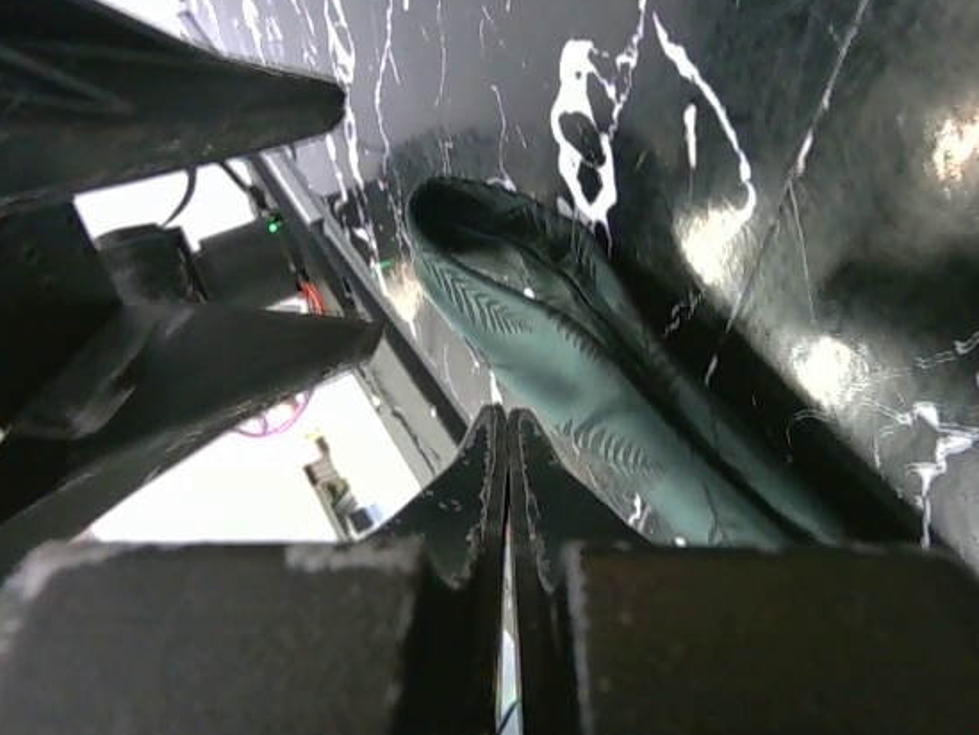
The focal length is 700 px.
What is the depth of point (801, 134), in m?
0.106
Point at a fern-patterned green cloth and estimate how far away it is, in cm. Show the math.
Position in the image: (514, 273)
Edges: (557, 429), (657, 341)
Apparent span = √((657 − 557)² + (429 − 341)²) = 133 px
Physical span ≈ 3.2 cm
Depth = focal length × physical span ÷ apparent span = 700 × 3.2 ÷ 133 = 16.8 cm
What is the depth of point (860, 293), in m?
0.108
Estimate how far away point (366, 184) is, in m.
0.319
